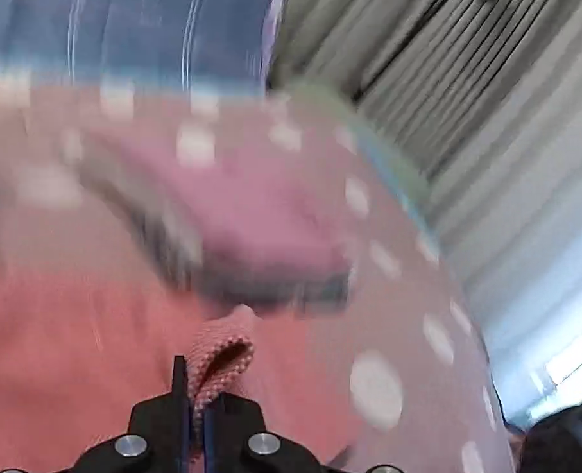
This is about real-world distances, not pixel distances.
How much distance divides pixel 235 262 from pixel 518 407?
125.7cm

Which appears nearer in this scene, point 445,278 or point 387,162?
point 445,278

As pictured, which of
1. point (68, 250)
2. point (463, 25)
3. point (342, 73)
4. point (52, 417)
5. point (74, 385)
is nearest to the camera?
point (52, 417)

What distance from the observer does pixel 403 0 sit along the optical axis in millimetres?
1154

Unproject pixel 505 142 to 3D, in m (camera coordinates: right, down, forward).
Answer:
(0.688, -0.298, 1.085)

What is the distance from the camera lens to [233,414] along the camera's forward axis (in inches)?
3.55

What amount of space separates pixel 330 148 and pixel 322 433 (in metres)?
0.66

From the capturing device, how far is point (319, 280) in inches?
14.39

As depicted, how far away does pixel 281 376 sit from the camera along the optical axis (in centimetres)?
29.3

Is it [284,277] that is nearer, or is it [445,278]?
[284,277]

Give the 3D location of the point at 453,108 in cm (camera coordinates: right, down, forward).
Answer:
(51.3, -38.8, 109.9)

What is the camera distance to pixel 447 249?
1.23 meters

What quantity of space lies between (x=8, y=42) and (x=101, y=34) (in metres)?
0.21

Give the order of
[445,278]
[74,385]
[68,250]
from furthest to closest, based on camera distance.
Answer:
[445,278] → [68,250] → [74,385]

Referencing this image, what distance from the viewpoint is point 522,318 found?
1.08m

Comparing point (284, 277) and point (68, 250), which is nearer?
point (68, 250)

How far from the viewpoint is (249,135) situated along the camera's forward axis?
72.3 cm

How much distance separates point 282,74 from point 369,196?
79.8 centimetres

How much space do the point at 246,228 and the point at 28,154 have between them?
11.07 inches

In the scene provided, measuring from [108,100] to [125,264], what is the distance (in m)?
0.45

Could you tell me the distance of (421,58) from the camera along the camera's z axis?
113.9cm

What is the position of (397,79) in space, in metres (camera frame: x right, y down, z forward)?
(0.369, -0.507, 1.197)

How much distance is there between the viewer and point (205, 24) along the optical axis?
911 millimetres
